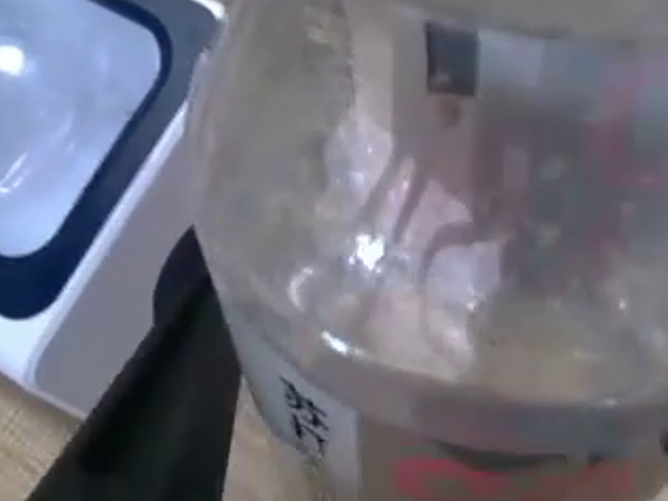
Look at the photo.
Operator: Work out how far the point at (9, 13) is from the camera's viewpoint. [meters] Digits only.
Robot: 0.191
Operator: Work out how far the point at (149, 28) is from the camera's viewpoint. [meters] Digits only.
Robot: 0.179
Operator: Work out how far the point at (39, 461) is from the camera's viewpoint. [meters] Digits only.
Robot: 0.208
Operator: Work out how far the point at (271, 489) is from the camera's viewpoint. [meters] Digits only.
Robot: 0.194
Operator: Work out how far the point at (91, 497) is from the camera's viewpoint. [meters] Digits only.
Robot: 0.077
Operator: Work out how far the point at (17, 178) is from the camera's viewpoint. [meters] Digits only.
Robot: 0.175
